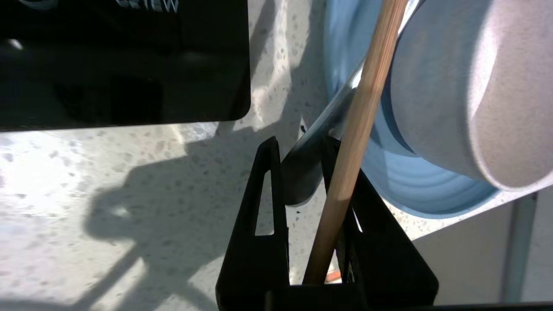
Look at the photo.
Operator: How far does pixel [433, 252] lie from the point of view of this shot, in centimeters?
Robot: 59.6
